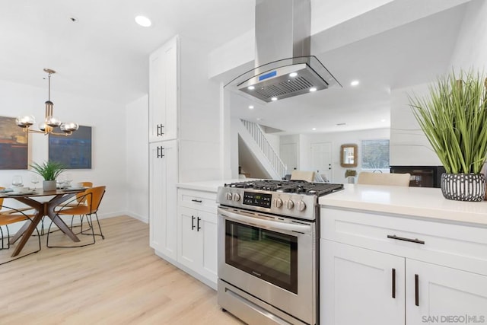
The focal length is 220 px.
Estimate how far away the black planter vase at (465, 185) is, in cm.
111.1
